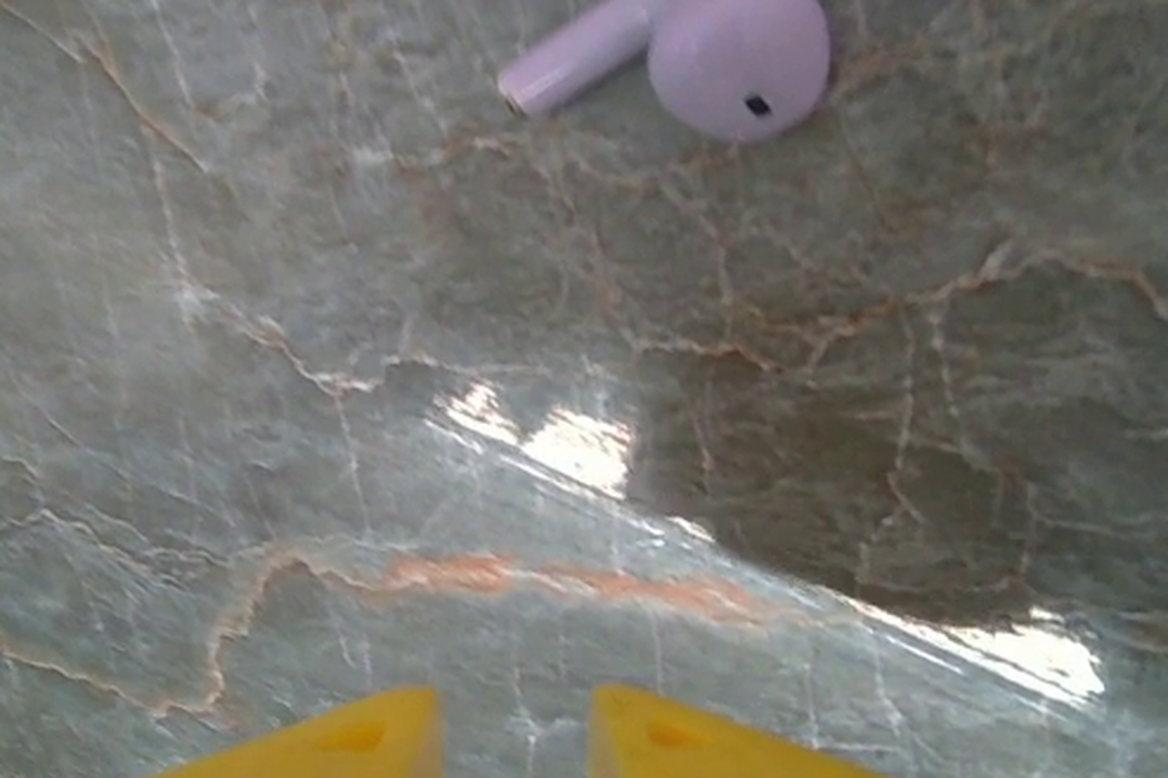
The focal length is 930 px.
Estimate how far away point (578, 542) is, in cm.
11.8
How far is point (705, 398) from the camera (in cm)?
10.4
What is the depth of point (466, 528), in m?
0.125
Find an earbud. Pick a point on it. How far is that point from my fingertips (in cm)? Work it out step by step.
Where the fingertips would meet: pixel (516, 727), depth ≈ 9.3 cm
Earbud: pixel (731, 27), depth ≈ 7.9 cm
Forward = object depth - fingertip depth = 7.9 - 9.3 = -1.4 cm
Right of the fingertips ≈ 1.8 cm
Down from the fingertips ≈ -6.6 cm
Straight-line distance = sqrt(forward^2 + right^2 + down^2) = sqrt((-1.4)^2 + 1.8^2 + (-6.6)^2) = 7.0 cm
